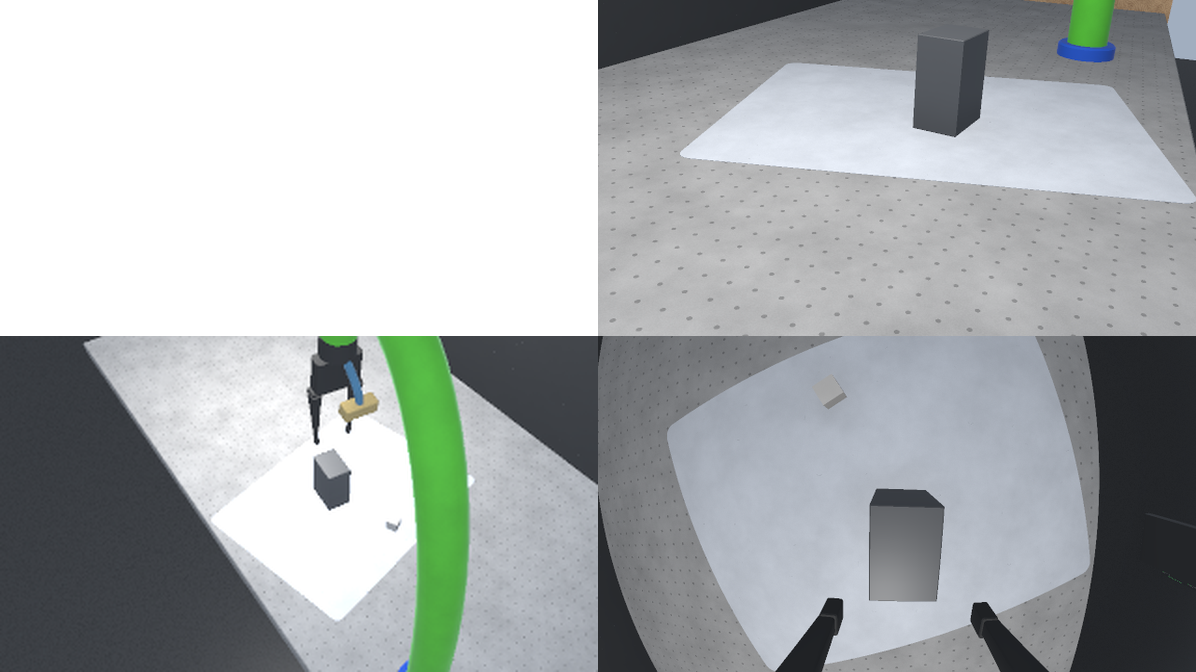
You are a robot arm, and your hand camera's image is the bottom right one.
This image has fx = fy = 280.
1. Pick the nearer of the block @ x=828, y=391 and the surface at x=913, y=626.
block @ x=828, y=391
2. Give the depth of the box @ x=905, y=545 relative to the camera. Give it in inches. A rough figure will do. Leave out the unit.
7
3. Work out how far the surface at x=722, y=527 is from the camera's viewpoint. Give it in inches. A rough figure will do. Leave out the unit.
11
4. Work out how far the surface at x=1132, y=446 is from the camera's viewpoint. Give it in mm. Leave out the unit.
1085
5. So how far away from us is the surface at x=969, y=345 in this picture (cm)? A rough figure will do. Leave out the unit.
25
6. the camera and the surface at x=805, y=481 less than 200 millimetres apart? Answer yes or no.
No
